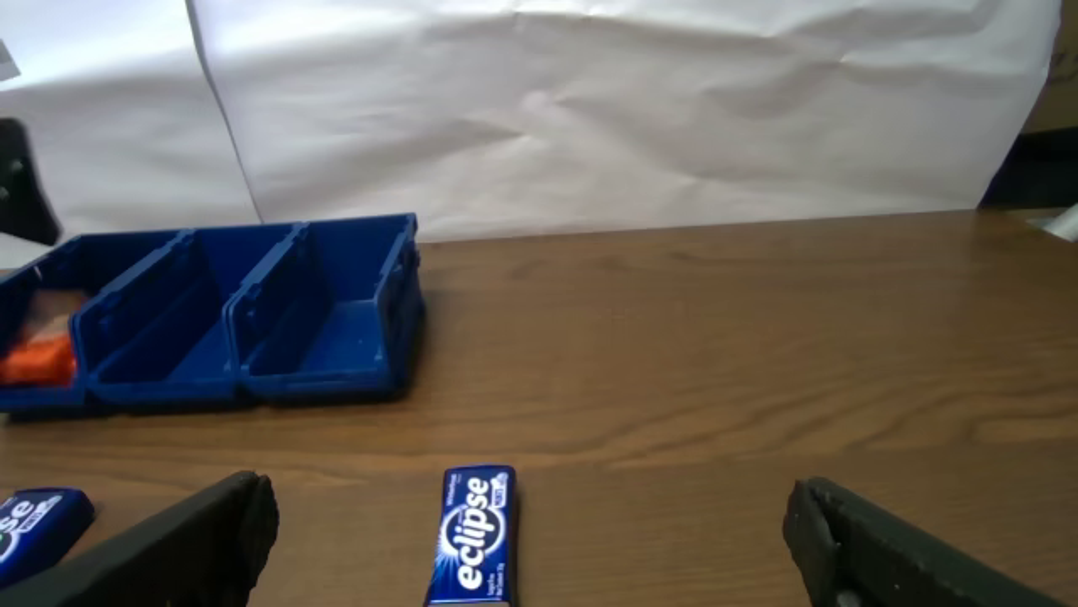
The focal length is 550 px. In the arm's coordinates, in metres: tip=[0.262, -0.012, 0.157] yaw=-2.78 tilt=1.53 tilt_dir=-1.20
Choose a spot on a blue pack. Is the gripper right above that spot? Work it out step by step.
Blue pack: at (474, 579)
Where the gripper would land: below the image
Error right in the image ~ -0.038 m
Error up in the image ~ 0.075 m
Image right, in the arm's axes = (cos(yaw), sin(yaw)) = (cos(-2.78), sin(-2.78)) = (-0.935, -0.354)
Image up, in the arm's axes = (-sin(yaw), cos(yaw)) = (0.354, -0.935)
Move = error right * image right + error up * image up = -0.038 * (-0.935, -0.354) + 0.075 * (0.354, -0.935) = (0.062, -0.057) m
Target = tip + move = (0.262, -0.012) + (0.062, -0.057) = (0.324, -0.069) m
Length of the move = sqrt(0.062**2 + (-0.057)**2) = 0.084 m
Lined up (within 0.02 m)? 0.084 >= 0.02, so no
